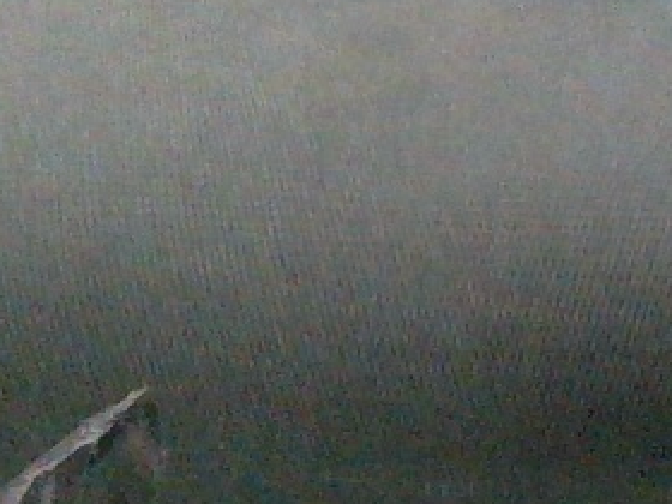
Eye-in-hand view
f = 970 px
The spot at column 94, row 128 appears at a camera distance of 215 millimetres.
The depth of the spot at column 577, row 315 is 170 millimetres.
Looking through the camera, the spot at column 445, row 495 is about 188 millimetres away.
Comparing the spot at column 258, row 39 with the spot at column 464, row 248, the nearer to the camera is the spot at column 464, row 248.
